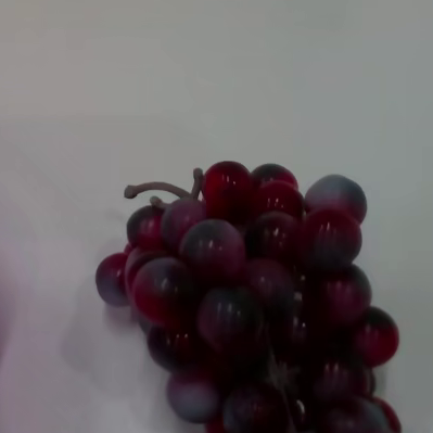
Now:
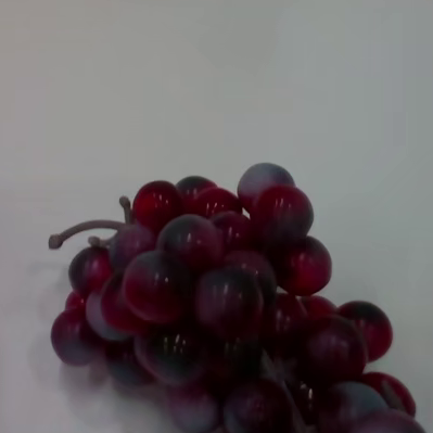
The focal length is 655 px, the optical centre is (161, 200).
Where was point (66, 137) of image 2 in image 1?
[142, 114]
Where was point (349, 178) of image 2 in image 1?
out of view
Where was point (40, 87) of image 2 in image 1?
[114, 61]
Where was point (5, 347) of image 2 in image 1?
[96, 327]
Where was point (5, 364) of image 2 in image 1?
[97, 343]
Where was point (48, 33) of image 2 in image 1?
[119, 2]
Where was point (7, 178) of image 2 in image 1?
[87, 157]
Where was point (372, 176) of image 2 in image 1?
out of view
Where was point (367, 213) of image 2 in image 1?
out of view
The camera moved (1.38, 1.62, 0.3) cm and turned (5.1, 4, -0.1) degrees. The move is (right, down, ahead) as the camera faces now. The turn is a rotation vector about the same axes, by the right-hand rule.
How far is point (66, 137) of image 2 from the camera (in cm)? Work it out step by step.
Same point in image 1: (142, 114)
Lens distortion: small
With the camera's turn undone = (142, 114) rotated by (-5.1, -4, 0.1) degrees = (96, 172)
Shift in y = 172 - 137 = 35 px
Pixels from centre = 172 - 200 = -28 px
Depth = (focal length · move down - pixels from centre · move ahead) / shift = (655 · 1.62 - (-28) · 0.3) / 35 = (1061.1 - (-8.4)) / 35 = 1069.5 / 35 = 30.6 cm
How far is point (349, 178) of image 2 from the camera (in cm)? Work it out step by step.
Same point in image 1: out of view, so can't triangulate
Estimated depth ≈ 28.3 cm
